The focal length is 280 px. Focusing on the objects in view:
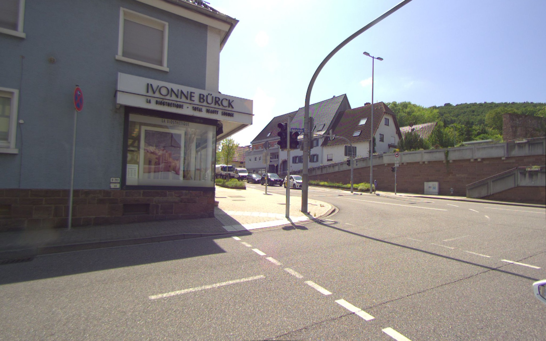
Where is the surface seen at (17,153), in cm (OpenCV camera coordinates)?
(-615, -44, 668)

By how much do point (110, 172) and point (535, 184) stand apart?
2795cm

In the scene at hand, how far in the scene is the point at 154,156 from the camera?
8.84m

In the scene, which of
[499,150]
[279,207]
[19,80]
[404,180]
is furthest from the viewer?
[404,180]

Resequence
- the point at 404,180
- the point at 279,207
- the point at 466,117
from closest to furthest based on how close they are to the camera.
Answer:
1. the point at 279,207
2. the point at 404,180
3. the point at 466,117

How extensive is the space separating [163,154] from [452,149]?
29467 millimetres

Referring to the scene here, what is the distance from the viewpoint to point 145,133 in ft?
28.5

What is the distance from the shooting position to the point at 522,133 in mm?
29134

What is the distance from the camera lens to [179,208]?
871 cm

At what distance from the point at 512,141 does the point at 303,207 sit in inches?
952

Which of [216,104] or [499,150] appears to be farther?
[499,150]

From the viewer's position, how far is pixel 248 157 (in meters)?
72.0

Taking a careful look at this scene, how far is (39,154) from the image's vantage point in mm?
6912

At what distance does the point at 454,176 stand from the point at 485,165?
295 centimetres

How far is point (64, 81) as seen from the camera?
284 inches

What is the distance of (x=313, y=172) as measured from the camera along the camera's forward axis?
46.4 meters

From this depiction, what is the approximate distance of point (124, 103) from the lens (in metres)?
7.89

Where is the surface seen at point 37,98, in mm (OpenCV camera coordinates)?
(-5854, -1763, 6907)

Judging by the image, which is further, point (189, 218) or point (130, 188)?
point (189, 218)

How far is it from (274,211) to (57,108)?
714cm

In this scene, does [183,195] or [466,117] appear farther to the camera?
[466,117]

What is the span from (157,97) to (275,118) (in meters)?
64.5

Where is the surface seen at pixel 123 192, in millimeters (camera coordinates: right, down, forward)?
(-4259, 534, 7890)
